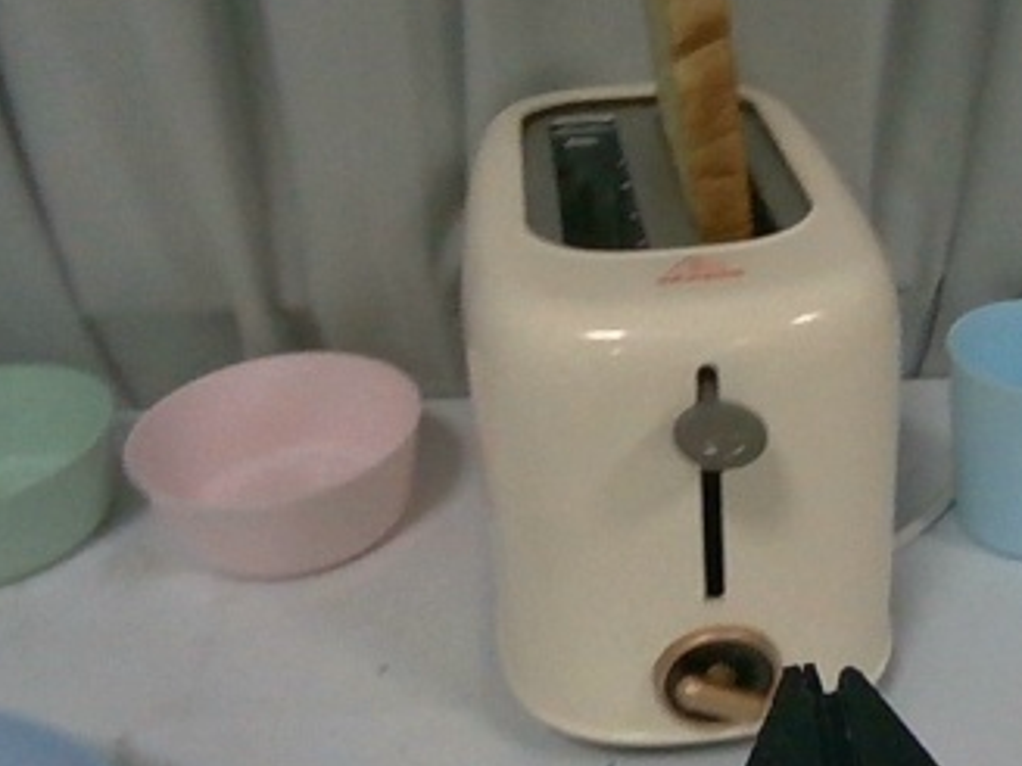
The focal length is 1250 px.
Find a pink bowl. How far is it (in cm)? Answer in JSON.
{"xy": [272, 462], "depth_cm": 55.0}
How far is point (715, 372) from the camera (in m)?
0.331
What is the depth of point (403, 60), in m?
0.488
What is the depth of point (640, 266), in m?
0.351
